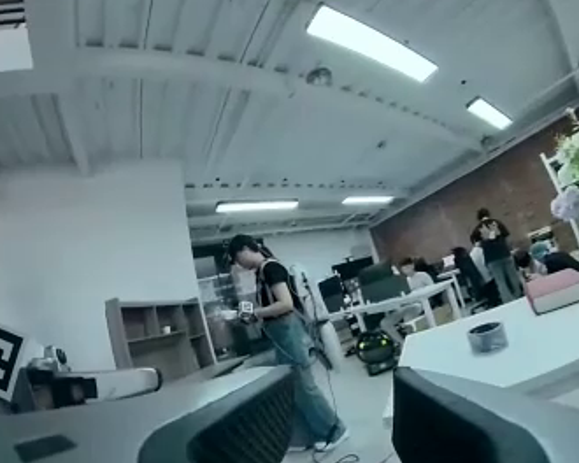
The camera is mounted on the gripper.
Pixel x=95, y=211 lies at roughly 2.32 metres from the camera.
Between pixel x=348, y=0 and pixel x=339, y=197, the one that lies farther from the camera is pixel x=339, y=197.
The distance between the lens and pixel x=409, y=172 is 4.50 metres.
